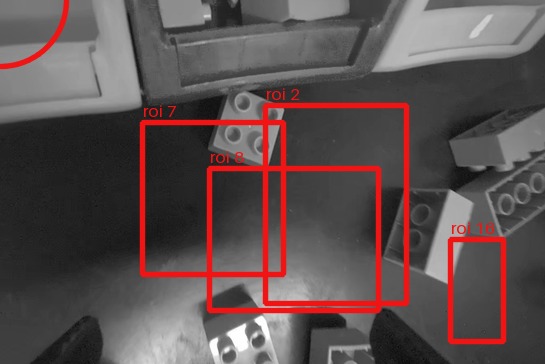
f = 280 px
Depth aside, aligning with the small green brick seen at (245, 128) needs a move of nine millimetres to the right and thirty-six millimetres up.
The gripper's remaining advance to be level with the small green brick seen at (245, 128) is seventy-seven millimetres.
